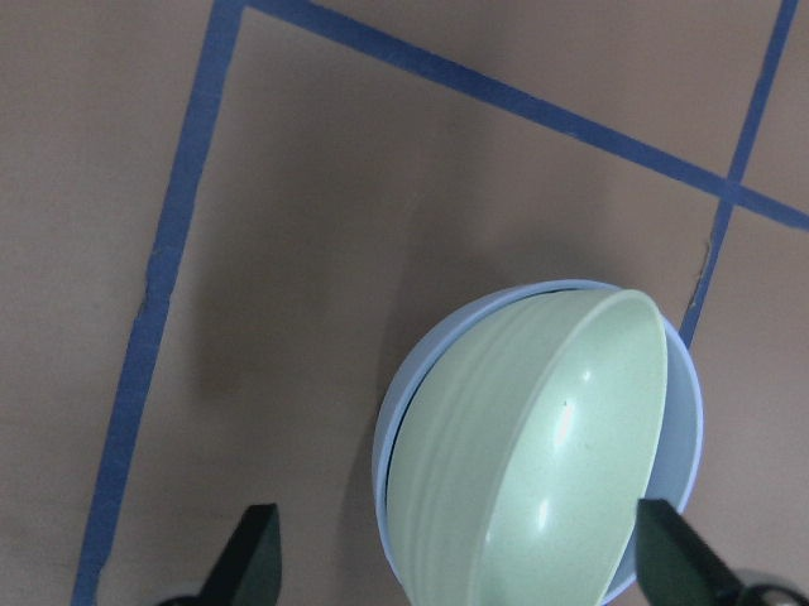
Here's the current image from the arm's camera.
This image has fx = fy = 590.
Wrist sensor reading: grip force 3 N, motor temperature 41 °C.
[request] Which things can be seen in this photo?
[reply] A pale green bowl, a pale blue bowl, a brownish surface with blue lines, and two dark gripper fingers.
[request] Does the extended centerline of the gripper come within 3 cm of the green bowl located at (542, 456)? Reply YES or NO.
[reply] NO.
[request] In the left-right direction, how far is the blue bowl located at (407, 402) from the fingers?
[reply] From here, 1.3 cm left.
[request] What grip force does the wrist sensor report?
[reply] 3 N
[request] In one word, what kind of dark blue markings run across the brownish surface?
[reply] Lines
[request] Robot, how far forward along the gripper's axis is the green bowl located at (542, 456) from your fingertips?
[reply] That'd be 9.2 cm.
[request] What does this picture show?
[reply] A pale green bowl sits tilted inside a pale blue one on a brownish surface marked with dark blue lines, with dark gripper fingers at the bottom edge.
[request] How much more forward travel do the fingers need to be level with the blue bowl located at (407, 402)?
[reply] The blue bowl located at (407, 402): 3.0 cm.
